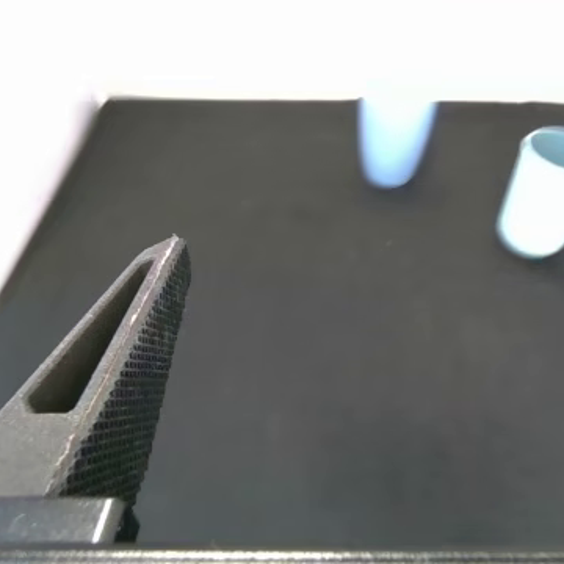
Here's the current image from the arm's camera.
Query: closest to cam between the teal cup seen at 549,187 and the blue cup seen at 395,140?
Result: teal cup
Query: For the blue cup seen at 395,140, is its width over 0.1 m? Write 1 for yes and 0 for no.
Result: 0
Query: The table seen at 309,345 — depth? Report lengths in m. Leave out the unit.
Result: 0.394
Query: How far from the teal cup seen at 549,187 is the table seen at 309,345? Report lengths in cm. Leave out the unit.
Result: 23.5
